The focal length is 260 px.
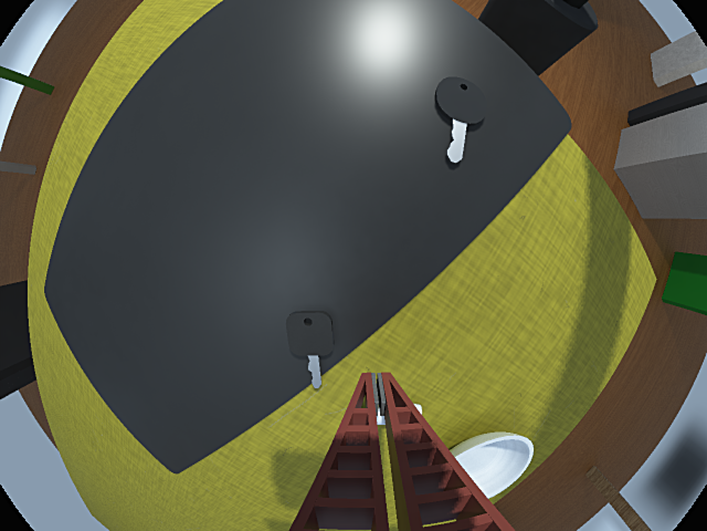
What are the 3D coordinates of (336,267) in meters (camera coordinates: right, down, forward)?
(-0.008, 0.001, 0.118)

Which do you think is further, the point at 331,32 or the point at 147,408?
the point at 147,408

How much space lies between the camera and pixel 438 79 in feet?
0.345

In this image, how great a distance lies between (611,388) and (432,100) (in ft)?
5.583

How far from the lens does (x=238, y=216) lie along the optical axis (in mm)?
116

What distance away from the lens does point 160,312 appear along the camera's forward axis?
123mm

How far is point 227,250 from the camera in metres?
0.118

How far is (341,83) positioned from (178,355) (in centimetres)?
17.8

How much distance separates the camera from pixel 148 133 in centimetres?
11.0

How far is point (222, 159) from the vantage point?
0.368 ft

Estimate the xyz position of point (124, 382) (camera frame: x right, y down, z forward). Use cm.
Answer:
(-18.0, 9.2, 13.1)

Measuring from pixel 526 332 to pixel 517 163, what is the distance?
0.306ft

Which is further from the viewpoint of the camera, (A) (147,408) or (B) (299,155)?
(A) (147,408)

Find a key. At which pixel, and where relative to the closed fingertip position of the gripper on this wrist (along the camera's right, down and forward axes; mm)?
(310, 339), offset (-30, -16, 12)

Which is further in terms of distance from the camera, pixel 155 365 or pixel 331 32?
pixel 155 365

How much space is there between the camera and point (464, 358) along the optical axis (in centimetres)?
12.3

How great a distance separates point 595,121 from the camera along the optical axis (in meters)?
0.635

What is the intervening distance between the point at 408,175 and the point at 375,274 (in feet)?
0.159

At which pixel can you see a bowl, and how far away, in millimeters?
(494,459), 128 millimeters
